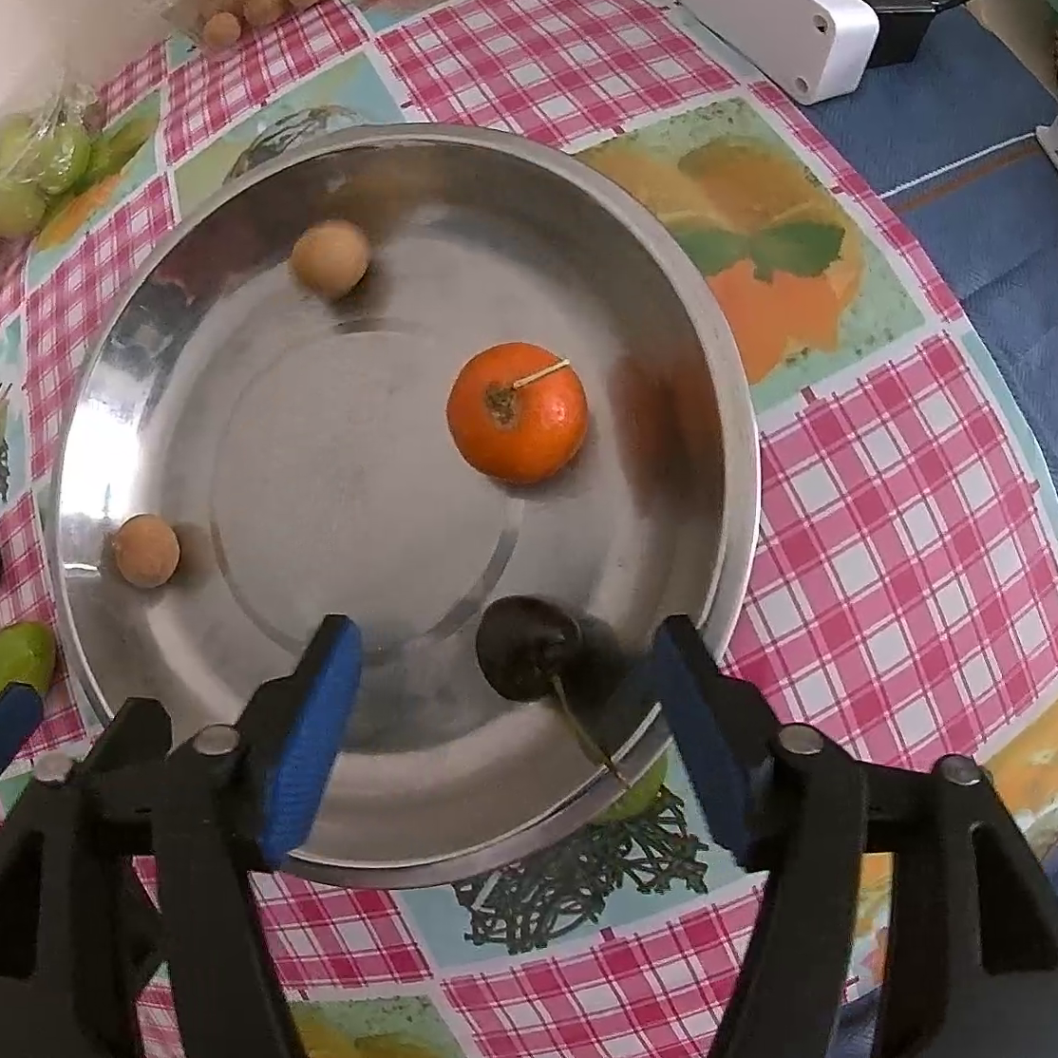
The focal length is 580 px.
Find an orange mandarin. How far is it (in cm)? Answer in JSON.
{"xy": [518, 424], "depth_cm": 14.3}
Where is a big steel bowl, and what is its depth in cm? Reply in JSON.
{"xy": [732, 432], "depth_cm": 12.9}
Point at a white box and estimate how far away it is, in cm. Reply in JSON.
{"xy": [763, 14], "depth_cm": 15.9}
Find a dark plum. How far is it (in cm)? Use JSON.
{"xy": [528, 647], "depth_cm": 14.2}
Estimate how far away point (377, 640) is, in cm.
17.1
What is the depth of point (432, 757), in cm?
15.8
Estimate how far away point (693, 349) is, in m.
0.138
